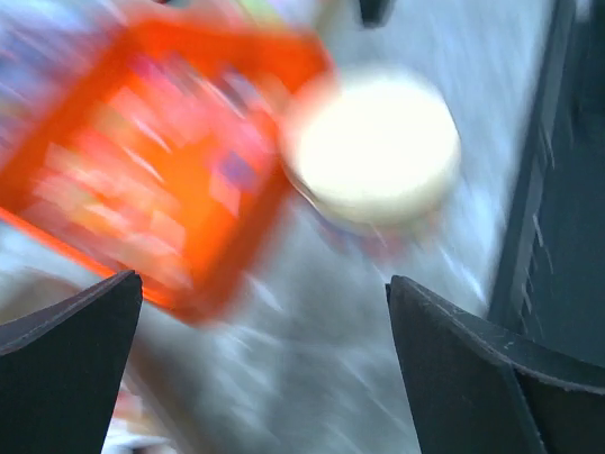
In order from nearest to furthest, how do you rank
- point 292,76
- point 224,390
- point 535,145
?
point 224,390
point 535,145
point 292,76

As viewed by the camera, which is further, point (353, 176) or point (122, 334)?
point (353, 176)

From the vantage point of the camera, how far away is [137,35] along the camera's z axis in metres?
0.341

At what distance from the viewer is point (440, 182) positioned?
0.665ft

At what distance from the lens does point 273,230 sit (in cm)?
27.6

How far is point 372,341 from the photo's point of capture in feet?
0.784

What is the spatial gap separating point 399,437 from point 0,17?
554mm

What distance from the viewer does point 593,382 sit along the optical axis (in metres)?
0.067

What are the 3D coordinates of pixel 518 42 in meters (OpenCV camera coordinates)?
(0.155, -0.132, 0.321)

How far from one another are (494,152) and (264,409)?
207mm

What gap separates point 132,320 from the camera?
0.137 meters

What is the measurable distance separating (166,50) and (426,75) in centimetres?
20.4

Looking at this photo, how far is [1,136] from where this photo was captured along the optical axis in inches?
14.40

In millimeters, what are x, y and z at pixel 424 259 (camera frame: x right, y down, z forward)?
(70, 18, 256)

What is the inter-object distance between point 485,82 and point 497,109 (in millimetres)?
25

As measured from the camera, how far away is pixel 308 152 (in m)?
0.221

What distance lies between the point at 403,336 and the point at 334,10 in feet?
1.039

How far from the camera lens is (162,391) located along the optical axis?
24.1 cm

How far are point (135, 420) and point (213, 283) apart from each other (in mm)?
84

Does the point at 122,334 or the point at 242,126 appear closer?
the point at 122,334

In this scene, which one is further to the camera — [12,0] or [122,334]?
[12,0]

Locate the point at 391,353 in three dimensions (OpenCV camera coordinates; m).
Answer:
(0.047, 0.067, 0.234)

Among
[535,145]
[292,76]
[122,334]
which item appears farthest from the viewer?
[292,76]
